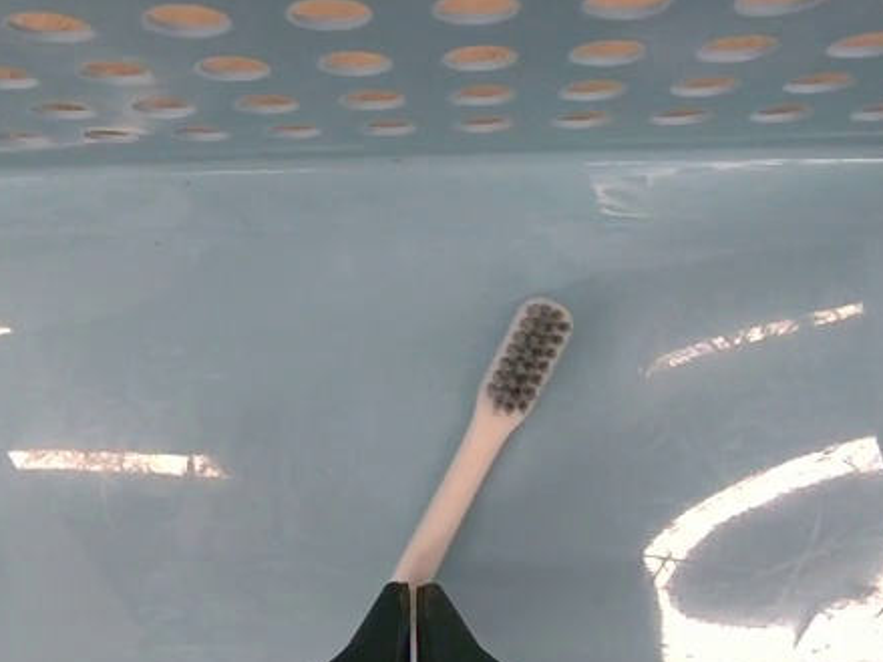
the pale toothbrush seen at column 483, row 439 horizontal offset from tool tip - Right by 0.5 inches
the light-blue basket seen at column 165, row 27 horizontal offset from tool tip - Left by 1.0 inches
